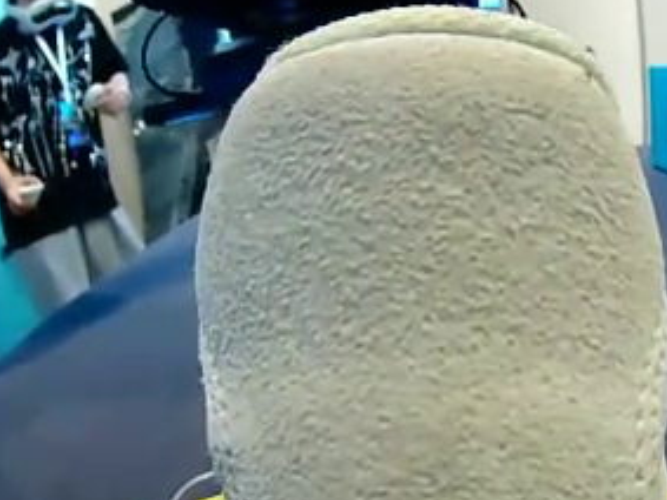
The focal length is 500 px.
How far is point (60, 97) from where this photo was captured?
1175 mm

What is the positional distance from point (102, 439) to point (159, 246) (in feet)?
1.258

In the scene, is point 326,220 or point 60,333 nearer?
point 326,220

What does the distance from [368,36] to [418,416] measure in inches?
1.84

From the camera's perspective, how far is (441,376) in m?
0.052

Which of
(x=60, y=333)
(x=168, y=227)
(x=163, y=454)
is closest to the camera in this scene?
(x=163, y=454)

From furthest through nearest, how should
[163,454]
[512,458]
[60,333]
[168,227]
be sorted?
[168,227]
[60,333]
[163,454]
[512,458]

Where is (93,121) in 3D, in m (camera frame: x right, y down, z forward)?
(-0.708, -0.373, 1.284)

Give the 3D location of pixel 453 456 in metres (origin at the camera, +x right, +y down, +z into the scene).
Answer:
(0.012, 0.022, 0.049)

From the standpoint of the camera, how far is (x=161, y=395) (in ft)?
0.781

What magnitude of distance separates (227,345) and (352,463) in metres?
0.023

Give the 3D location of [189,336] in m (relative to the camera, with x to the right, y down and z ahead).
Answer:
(-0.093, 0.051, 0.304)

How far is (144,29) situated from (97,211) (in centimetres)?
141.8

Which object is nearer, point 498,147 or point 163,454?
point 498,147

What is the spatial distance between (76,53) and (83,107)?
0.534ft

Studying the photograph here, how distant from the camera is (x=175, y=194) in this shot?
2404 mm

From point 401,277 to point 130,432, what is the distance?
202 mm

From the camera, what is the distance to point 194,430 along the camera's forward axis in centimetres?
20.2

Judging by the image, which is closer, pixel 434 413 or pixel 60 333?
pixel 434 413

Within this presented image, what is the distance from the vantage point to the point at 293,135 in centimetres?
6.1

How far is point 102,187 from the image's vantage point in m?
1.327

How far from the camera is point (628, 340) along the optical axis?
0.049m

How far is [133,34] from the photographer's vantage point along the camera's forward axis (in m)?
2.291
